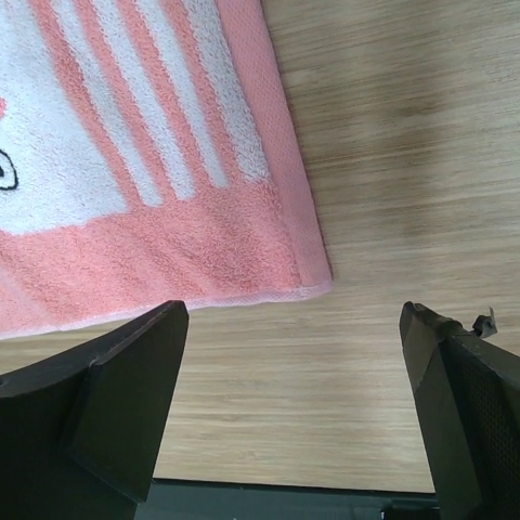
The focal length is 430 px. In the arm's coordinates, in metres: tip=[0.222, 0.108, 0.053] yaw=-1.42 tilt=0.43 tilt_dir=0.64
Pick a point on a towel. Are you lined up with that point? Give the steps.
Towel: pixel (128, 172)
Spot straight below the gripper: (313, 257)
Gap right in the picture ≈ -0.082 m
Gap up in the picture ≈ 0.033 m
Picture right, in the arm's axes = (cos(yaw), sin(yaw)) = (cos(-1.42), sin(-1.42)) = (0.150, -0.989)
Picture up, in the arm's axes = (-sin(yaw), cos(yaw)) = (0.989, 0.150)
Move = gap right × picture right + gap up × picture up = -0.082 × (0.150, -0.989) + 0.033 × (0.989, 0.150) = (0.020, 0.086) m
New position = tip + move = (0.222, 0.108) + (0.020, 0.086) = (0.242, 0.194) m
Length of the move = √(0.020² + 0.086²) = 0.088 m
Lined up (within 0.02 m)? 0.088 ≥ 0.02, so no
